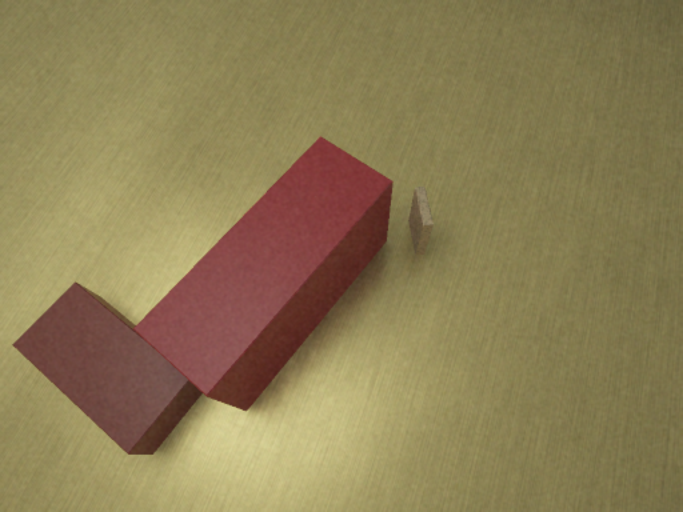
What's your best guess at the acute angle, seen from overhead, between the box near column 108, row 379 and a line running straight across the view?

Around 36 deg

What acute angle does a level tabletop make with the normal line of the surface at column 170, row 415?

Around 1 deg

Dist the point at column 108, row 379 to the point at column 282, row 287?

Around 14.6 centimetres

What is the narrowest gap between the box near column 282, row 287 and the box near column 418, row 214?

Around 2.2 centimetres

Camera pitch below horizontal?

Around 66 deg

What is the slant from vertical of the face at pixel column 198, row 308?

Around 90 deg

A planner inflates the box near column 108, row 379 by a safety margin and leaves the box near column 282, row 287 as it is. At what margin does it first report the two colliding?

Around 0.4 centimetres

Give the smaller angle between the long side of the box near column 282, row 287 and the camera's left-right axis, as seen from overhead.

Around 52 deg

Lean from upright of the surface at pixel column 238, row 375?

Around 0 deg

